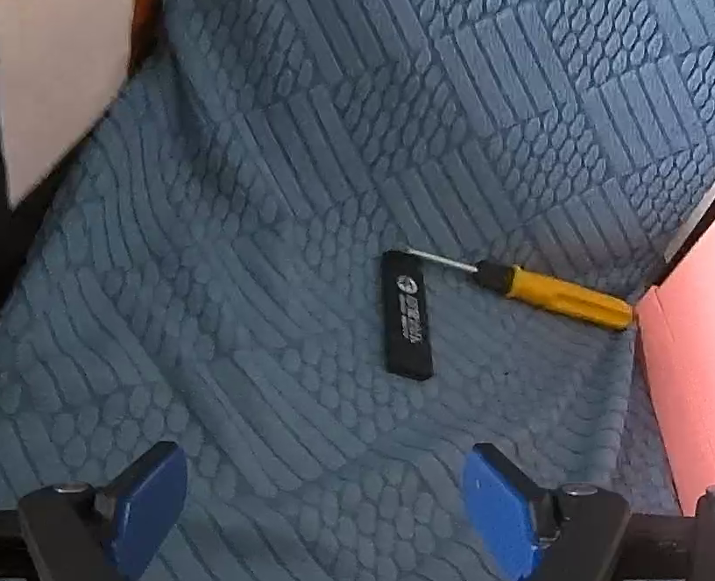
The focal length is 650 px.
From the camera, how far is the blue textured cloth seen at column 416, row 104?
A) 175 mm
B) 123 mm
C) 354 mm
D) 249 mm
C
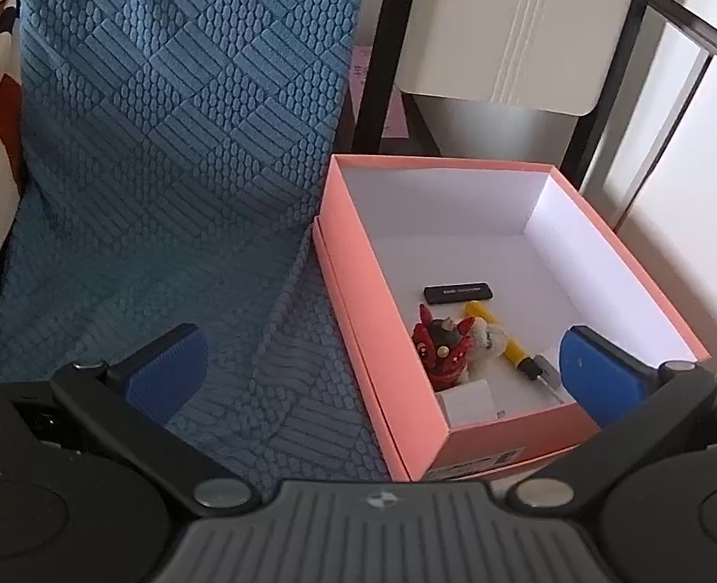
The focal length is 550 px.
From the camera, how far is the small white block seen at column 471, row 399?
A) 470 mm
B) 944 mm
A
